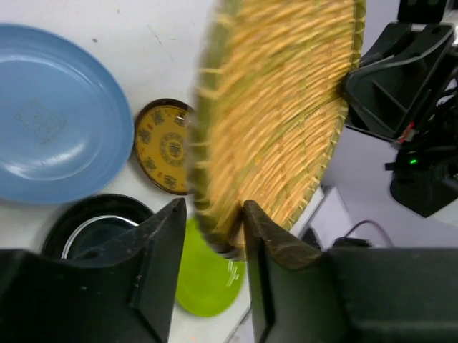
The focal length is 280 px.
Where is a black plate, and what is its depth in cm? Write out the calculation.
Position in the image: (99, 218)
Opposite edges: (43, 246), (136, 200)
Apparent size = sqrt((136 - 43)**2 + (246 - 200)**2) = 104 px
Physical size ~ 11.3 cm
Depth = focal length * physical size / apparent size = 280 * 11.3 / 104 = 30.4 cm
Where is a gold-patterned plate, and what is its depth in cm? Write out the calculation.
Position in the image: (161, 121)
Opposite edges: (159, 187), (164, 98)
Apparent size = sqrt((164 - 159)**2 + (187 - 98)**2) = 89 px
Physical size ~ 13.7 cm
Depth = focal length * physical size / apparent size = 280 * 13.7 / 89 = 43.1 cm
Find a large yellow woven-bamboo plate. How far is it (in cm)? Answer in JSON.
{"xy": [266, 126], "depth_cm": 15.9}
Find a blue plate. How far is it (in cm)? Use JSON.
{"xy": [67, 123], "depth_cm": 33.7}
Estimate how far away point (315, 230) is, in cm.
67.4
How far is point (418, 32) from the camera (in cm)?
25.2
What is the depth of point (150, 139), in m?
0.408
